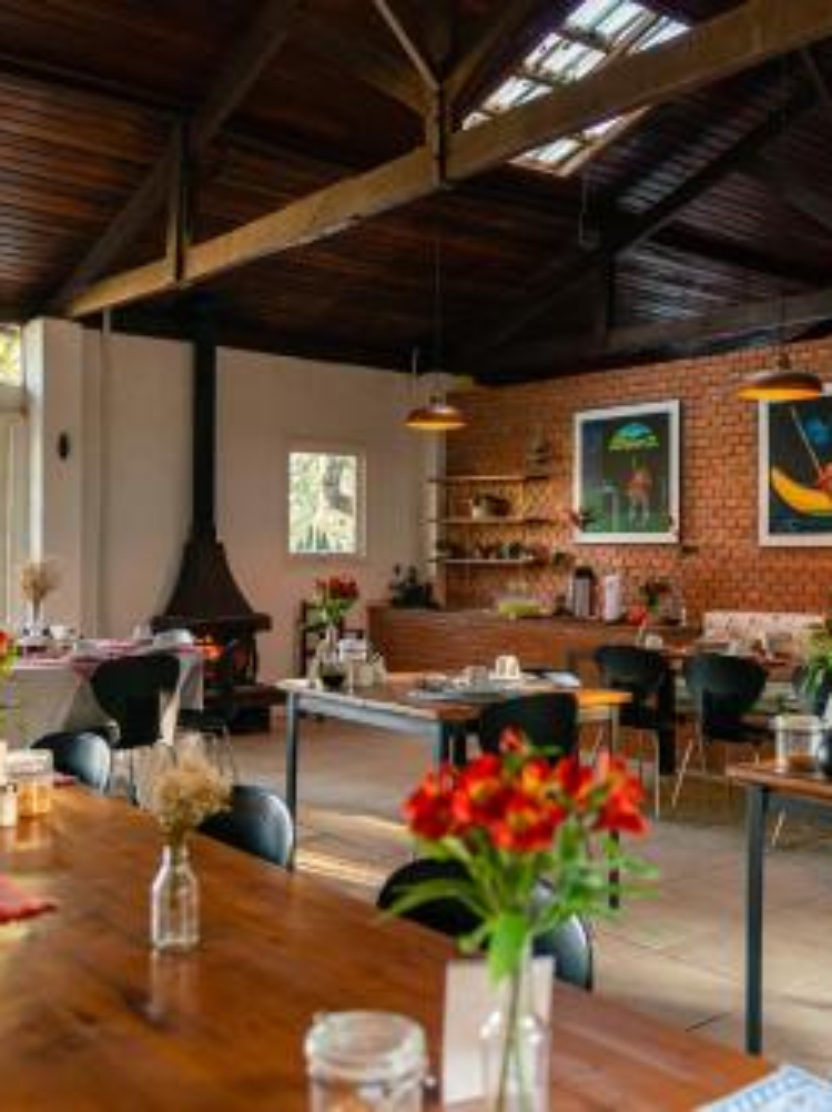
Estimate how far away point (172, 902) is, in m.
1.926
